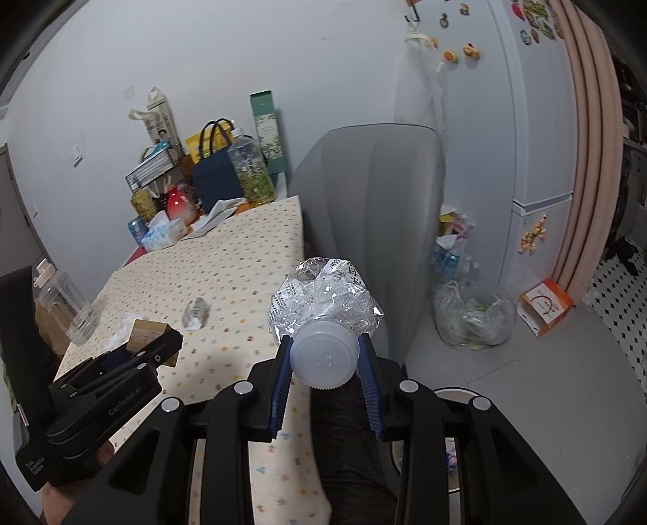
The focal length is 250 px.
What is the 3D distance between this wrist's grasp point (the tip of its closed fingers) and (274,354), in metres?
0.156

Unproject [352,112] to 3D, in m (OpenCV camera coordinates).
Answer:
(0.126, -0.704, 0.889)

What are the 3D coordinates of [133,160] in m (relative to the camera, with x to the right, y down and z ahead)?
(-0.905, -0.554, 0.826)

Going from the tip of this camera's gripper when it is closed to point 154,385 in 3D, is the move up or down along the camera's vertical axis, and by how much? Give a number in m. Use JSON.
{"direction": "down", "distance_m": 0.027}

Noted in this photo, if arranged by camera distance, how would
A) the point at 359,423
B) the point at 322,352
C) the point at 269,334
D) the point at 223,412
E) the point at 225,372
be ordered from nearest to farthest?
the point at 223,412
the point at 322,352
the point at 225,372
the point at 269,334
the point at 359,423

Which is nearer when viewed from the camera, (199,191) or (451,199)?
(199,191)

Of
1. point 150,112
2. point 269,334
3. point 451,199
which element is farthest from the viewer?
point 451,199

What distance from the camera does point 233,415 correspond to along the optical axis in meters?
0.063

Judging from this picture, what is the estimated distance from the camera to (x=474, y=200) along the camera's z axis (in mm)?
887

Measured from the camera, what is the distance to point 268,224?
54.4 cm

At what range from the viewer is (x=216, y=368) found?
266 millimetres

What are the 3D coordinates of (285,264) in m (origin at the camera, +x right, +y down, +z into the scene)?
(-0.061, -0.020, 0.403)

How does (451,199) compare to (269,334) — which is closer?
(269,334)

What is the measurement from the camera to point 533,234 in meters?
0.692

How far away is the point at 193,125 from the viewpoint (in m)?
0.819

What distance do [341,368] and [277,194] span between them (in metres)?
0.694

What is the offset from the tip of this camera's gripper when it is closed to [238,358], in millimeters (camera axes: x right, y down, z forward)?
(-101, 61, 143)

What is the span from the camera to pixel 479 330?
2.668ft

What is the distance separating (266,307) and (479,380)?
921 mm

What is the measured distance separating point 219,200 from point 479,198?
985 millimetres

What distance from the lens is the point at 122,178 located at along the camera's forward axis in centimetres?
85.9

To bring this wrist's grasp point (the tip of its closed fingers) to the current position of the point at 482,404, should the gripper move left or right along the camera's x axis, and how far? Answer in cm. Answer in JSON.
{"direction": "right", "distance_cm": 5.2}

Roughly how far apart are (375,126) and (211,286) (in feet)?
1.652

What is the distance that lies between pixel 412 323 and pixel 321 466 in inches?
12.14

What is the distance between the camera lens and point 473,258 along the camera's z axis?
1.040 meters

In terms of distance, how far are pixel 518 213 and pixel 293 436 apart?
0.928 metres

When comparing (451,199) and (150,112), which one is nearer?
(150,112)
